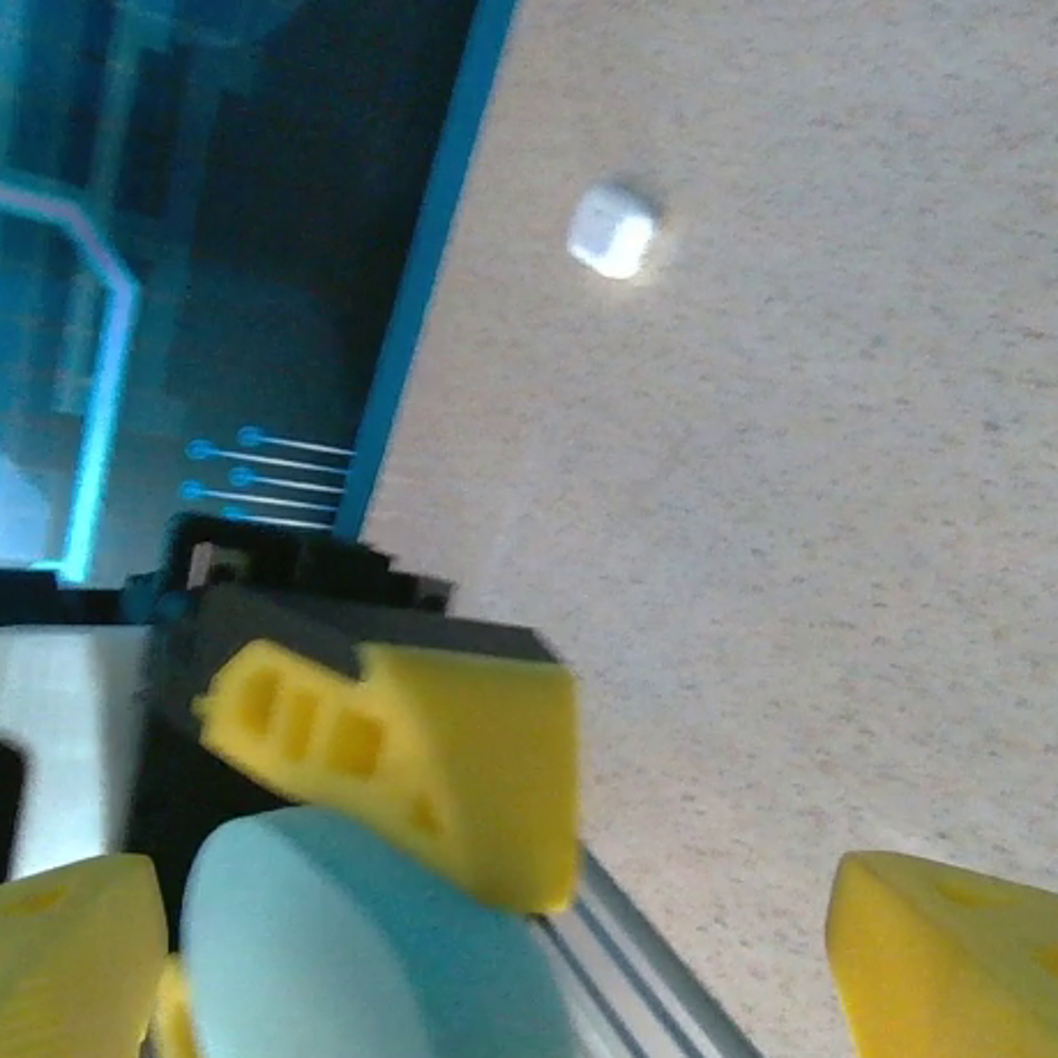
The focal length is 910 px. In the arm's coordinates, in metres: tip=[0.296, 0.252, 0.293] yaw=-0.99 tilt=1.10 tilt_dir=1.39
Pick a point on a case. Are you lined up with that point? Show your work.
Case: pixel (374, 980)
Where the gripper would land if lowered vertically: right of the picture
Offset right in the picture ≈ -0.011 m
Offset up in the picture ≈ -0.010 m
Picture right, in the arm's axes = (cos(yaw), sin(yaw)) = (cos(-0.99), sin(-0.99)) = (0.549, -0.836)
Picture up, in the arm's axes = (-sin(yaw), cos(yaw)) = (0.836, 0.549)
Move = offset right × picture right + offset up × picture up = -0.011 × (0.549, -0.836) + (-0.010) × (0.836, 0.549) = (-0.014, 0.004) m
Goal = tip + move = (0.296, 0.252) + (-0.014, 0.004) = (0.282, 0.256) m
Distance to move = √((-0.014)² + 0.004²) = 0.015 m
Lined up (within 0.02 m)? 0.015 < 0.02, so yes
